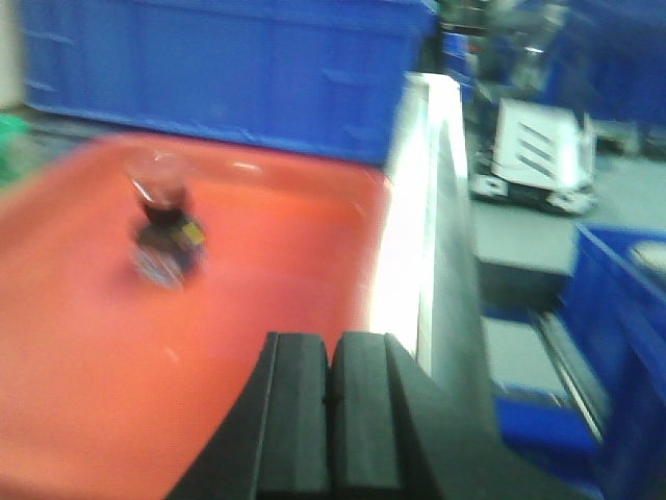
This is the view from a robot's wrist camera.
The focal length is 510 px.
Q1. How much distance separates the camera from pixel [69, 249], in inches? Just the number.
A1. 13.6

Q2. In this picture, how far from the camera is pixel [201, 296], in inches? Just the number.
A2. 12.3

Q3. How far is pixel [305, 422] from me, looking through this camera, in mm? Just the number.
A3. 81

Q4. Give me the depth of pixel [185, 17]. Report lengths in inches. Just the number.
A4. 19.4

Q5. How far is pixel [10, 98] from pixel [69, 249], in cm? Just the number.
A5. 32.9

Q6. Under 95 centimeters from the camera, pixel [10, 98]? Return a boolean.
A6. True

